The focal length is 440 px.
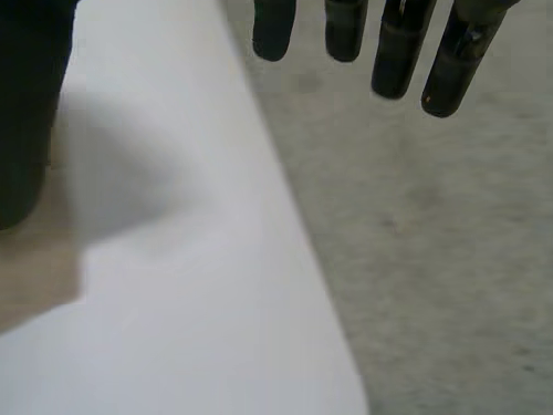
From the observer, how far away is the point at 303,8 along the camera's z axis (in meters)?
0.540

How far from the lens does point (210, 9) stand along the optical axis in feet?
1.728

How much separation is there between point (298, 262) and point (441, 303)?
0.644ft

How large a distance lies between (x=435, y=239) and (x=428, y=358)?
0.533ft

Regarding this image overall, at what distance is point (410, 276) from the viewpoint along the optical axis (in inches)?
22.34

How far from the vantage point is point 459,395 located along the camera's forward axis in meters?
0.581

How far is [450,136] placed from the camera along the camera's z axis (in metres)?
0.526

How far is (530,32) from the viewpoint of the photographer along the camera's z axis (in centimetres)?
48.7

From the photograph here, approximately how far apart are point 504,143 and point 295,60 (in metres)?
0.268

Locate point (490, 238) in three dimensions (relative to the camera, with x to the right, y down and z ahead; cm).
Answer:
(25.9, 3.8, 53.5)

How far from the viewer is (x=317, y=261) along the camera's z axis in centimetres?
59.2

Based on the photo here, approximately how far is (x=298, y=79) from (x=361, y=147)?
11.8cm

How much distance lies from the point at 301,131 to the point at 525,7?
0.922 feet

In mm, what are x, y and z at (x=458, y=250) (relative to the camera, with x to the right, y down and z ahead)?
(225, 54, 547)

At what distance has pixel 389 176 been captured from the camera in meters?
0.551

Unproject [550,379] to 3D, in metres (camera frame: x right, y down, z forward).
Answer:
(0.340, 0.213, 0.548)

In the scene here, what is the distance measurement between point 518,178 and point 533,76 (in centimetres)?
11.4

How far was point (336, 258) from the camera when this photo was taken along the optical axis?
587 mm
